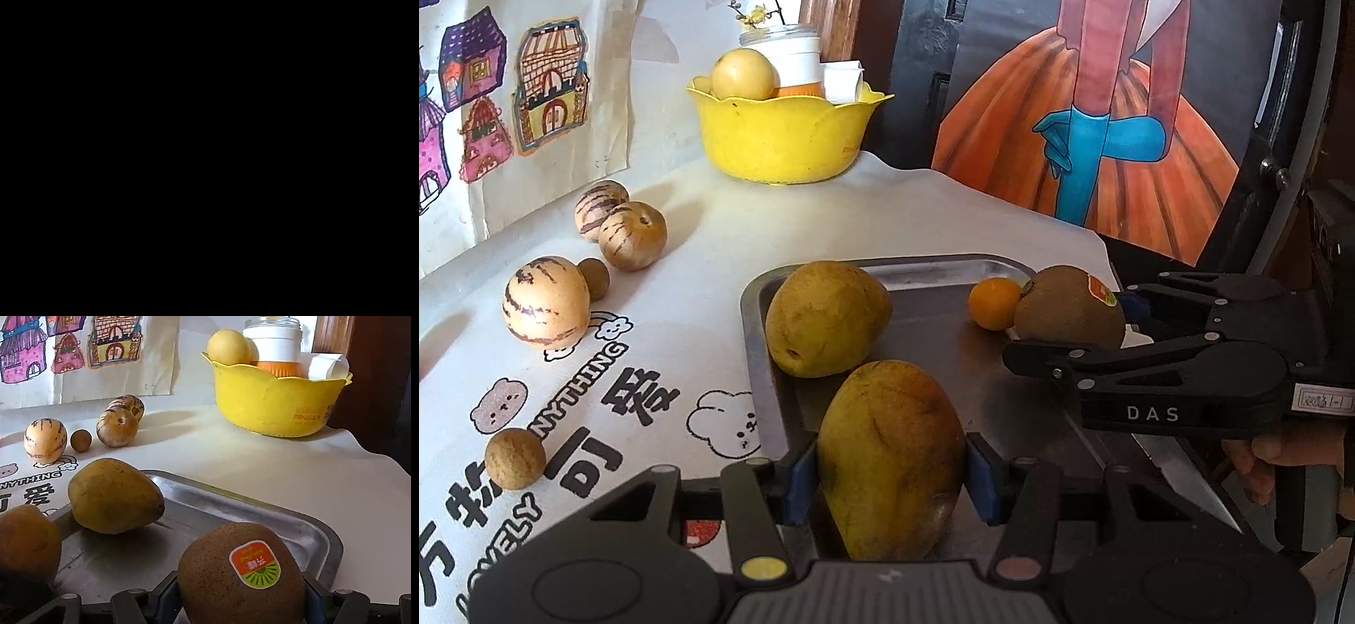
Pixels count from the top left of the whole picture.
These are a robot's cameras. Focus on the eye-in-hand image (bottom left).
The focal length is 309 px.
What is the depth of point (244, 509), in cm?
24.4
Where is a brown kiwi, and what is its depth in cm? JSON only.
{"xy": [241, 590], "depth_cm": 10.4}
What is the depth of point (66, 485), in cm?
26.5
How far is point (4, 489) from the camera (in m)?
0.243
